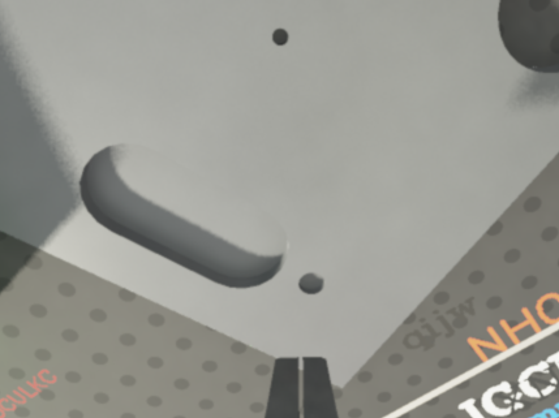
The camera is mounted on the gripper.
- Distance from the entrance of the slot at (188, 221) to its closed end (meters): 0.007 m
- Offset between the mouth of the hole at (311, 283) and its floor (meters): 0.003 m
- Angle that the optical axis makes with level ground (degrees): 63°
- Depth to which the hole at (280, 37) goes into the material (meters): 0.005 m
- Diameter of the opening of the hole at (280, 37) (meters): 0.005 m
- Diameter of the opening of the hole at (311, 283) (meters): 0.010 m
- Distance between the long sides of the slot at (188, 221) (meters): 0.034 m
